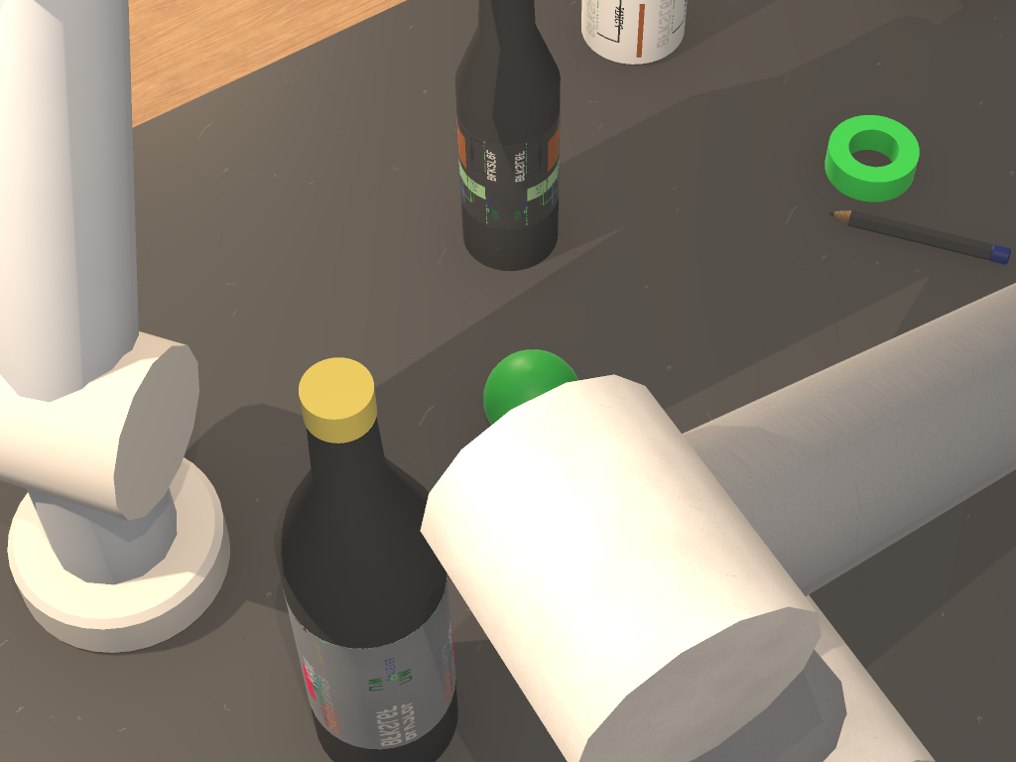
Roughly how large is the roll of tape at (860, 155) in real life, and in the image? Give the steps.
True span ≈ 5.6 cm
Edges: (828, 147), (915, 169)
Span in pixels = sqrt((915 - 828)^2 + (169 - 147)^2) = 90 px
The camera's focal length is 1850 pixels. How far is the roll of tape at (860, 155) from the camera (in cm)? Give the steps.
Distance = focal length * true span / span in pixels = 1850 * 5.6 / 90 = 115.1 cm
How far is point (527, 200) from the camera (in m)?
1.099
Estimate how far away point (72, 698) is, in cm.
98.7
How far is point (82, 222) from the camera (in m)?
0.810
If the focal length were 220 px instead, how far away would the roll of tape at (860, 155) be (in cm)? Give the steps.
Distance = focal length * true span / span in pixels = 220 * 5.6 / 90 = 13.7 cm
